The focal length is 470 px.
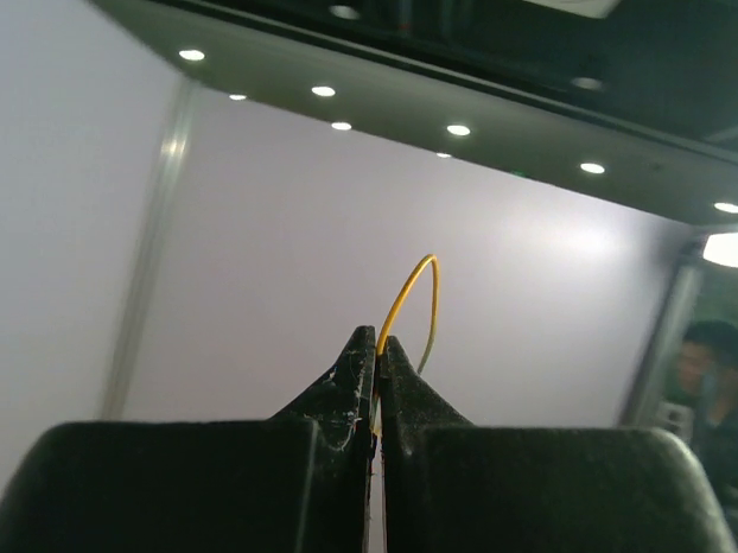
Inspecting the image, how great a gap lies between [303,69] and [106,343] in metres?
3.000

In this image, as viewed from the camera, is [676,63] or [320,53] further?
[320,53]

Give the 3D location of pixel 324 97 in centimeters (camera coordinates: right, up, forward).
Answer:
(-33.9, 136.1, 354.6)

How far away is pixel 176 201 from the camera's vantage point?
93.7 centimetres

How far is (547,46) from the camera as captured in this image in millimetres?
2909

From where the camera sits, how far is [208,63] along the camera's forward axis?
3490 mm

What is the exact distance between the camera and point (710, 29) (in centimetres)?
241.1

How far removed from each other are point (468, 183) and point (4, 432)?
34.88 inches

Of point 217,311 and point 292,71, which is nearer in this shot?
point 217,311

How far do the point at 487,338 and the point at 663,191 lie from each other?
3531mm

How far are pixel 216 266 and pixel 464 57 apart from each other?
9.461 ft

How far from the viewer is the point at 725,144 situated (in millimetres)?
3253

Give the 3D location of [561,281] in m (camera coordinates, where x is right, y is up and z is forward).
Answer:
(0.387, -0.011, 0.922)

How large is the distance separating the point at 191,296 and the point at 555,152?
334.0 centimetres

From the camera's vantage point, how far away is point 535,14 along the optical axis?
8.685 feet

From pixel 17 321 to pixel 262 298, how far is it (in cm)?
40.5

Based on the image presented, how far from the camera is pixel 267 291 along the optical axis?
3.110 feet

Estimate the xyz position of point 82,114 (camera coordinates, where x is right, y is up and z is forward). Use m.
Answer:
(-0.415, 0.235, 0.674)

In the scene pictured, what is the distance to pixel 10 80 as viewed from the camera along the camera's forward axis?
55.2 cm

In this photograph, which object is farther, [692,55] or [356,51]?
[356,51]

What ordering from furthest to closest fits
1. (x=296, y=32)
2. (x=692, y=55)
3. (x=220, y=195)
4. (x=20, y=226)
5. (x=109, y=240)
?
(x=296, y=32) > (x=692, y=55) > (x=220, y=195) > (x=109, y=240) > (x=20, y=226)

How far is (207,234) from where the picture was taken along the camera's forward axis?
3.088 feet

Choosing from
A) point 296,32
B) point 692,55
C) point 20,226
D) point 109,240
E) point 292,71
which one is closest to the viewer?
point 20,226
